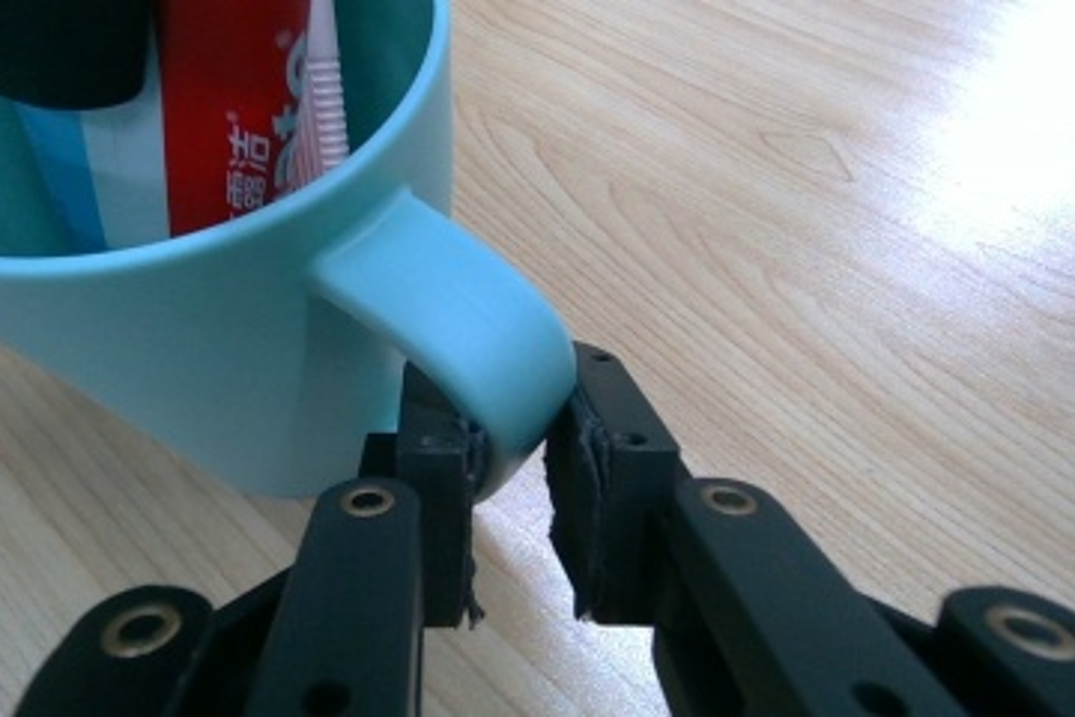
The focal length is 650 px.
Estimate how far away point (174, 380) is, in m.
0.077
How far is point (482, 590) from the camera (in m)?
0.146
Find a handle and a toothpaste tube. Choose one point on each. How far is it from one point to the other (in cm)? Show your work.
Handle: pixel (413, 276), depth ≈ 6.7 cm
Toothpaste tube: pixel (168, 162), depth ≈ 7.8 cm
Offset in the image plane ≈ 3.3 cm
Depth offset = 7.8 − 6.7 = 1.1 cm
Total distance = √(offset in the image plane² + depth offset²) = √(3.3² + 1.1²) = 3.5 cm
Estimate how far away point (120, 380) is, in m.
0.077
